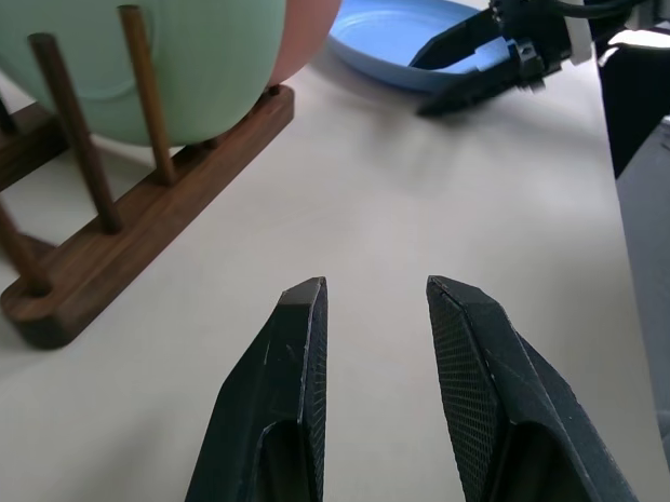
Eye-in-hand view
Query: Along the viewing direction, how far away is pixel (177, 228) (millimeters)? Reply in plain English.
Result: Looking through the camera, pixel (177, 228) is about 208 millimeters away.
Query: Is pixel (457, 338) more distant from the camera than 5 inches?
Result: no
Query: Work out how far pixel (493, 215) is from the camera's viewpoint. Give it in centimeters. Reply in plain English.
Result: The depth of pixel (493, 215) is 24.5 centimeters.
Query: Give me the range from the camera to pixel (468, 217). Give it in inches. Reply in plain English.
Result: The camera is separated from pixel (468, 217) by 9.5 inches.
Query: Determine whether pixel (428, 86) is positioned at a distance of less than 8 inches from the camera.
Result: no
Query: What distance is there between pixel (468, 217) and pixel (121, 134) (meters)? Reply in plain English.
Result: Taking depth into account, pixel (468, 217) and pixel (121, 134) are 0.186 meters apart.
